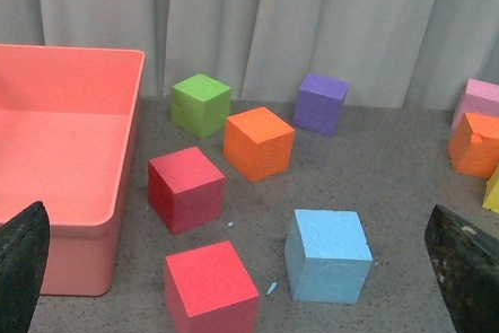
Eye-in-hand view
If someone who confuses left with right were asked to point at the object on the right here, which would they point at, the blue block seen at [326, 252] or the pink cube seen at [186, 184]?
the pink cube
Putting the blue block seen at [326, 252] into the spot the pink cube seen at [186, 184] currently occupies means moving it which way in the image, left or right?
left
Suppose the picture is drawn on a screen starting at its bottom row. Which shows up first, the pink cube seen at [186, 184] or the blue block seen at [326, 252]?
the blue block
